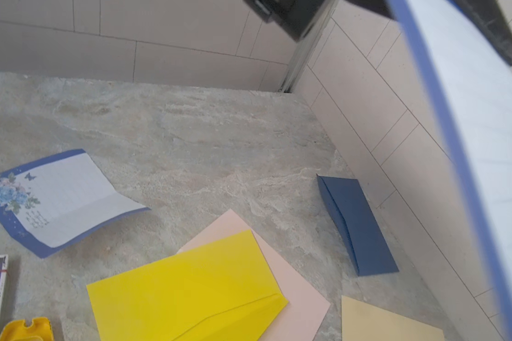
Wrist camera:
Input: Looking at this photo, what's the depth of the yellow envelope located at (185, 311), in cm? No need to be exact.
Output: That's 39 cm.
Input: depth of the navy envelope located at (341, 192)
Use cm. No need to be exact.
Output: About 68 cm from the camera.
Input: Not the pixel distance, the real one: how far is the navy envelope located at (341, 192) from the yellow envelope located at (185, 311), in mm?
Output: Around 396 mm, point to point.
